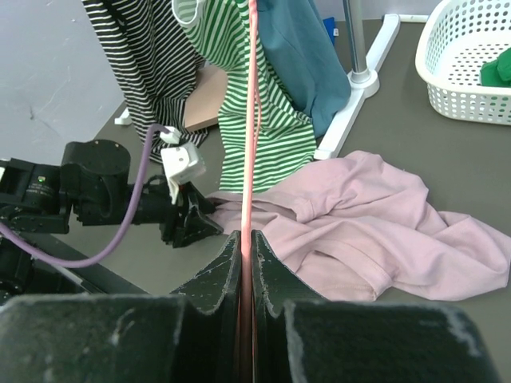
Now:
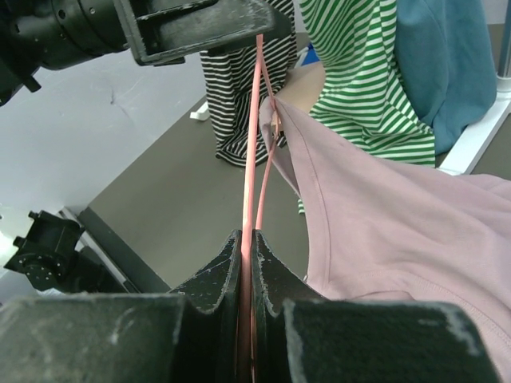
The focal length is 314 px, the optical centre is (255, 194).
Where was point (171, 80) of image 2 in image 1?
[89, 87]
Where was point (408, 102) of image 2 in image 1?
[287, 102]
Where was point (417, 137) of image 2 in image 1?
[300, 127]
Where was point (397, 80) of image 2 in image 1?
[276, 86]
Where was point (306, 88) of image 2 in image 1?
[214, 88]
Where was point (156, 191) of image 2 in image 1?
hidden
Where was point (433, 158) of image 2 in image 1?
[314, 141]
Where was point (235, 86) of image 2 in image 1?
[151, 94]
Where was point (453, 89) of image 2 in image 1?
[319, 88]
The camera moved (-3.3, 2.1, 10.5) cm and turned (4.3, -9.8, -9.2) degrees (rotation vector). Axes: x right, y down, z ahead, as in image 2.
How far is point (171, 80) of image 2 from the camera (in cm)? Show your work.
Match in image 1: (89, 87)
Lens distortion: small
With the camera's turn undone = (89, 87) rotated by (-4.3, 9.8, 9.2) degrees = (171, 100)
Disparity in y = 100 - 80 = 20 px
Pixels from centre = 100 - 194 = -94 px
Depth = (focal length * move down - pixels from centre * move ahead) / disparity = (314 * 2.1 - (-94) * 10.5) / 20 = (659.4 - (-987)) / 20 = 1646.4 / 20 = 82.3 cm
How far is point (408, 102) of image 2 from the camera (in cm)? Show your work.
Match in image 1: (287, 102)
Lens distortion: small
With the camera's turn undone = (287, 102) rotated by (-4.3, 9.8, 9.2) degrees = (354, 135)
Disparity in x = 354 - 408 = -54 px
Pixels from centre = 354 - 255 = 99 px
Depth = (focal length * move right - pixels from centre * move ahead) / disparity = (314 * (-3.3) - 99 * 10.5) / (-54) = (-1036.2 - 1039.5) / (-54) = -2075.7 / (-54) = 38.4 cm
